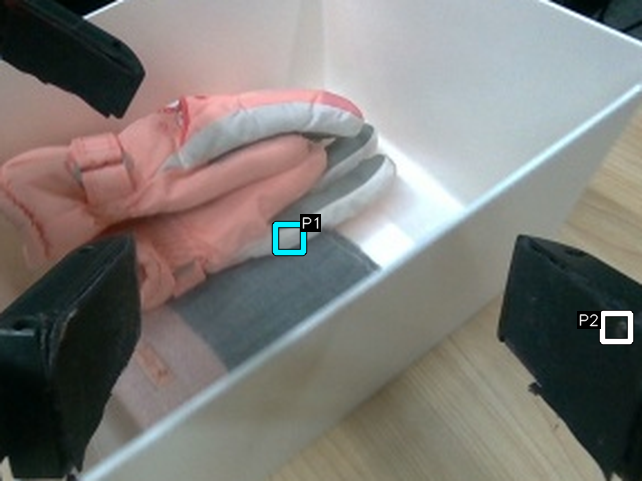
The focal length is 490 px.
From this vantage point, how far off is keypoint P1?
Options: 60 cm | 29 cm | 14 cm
29 cm
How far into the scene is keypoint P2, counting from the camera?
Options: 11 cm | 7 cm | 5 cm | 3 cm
7 cm
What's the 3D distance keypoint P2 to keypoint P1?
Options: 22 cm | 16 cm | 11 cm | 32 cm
22 cm
